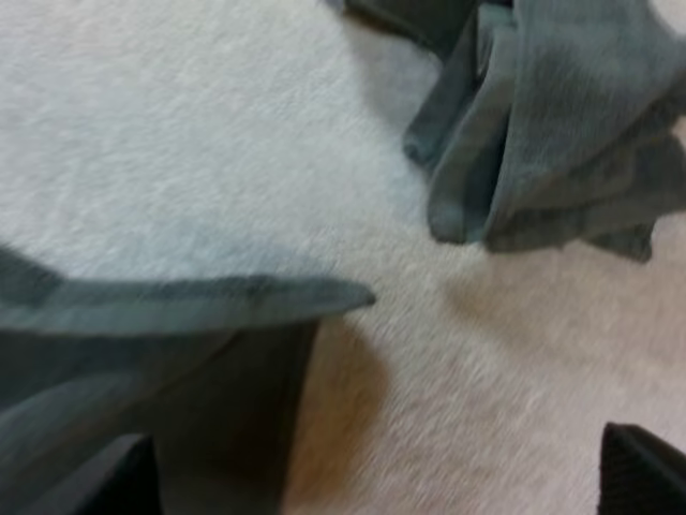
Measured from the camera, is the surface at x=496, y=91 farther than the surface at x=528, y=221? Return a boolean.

false

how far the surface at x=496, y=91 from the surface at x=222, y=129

approximately 14.0 centimetres

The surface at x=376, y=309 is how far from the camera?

approximately 33.2 centimetres

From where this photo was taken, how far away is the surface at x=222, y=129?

approximately 34.2 centimetres

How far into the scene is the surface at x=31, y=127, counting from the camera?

approximately 32.1 centimetres

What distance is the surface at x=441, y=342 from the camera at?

approximately 33.4 centimetres

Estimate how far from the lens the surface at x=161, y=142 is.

approximately 33.3 centimetres

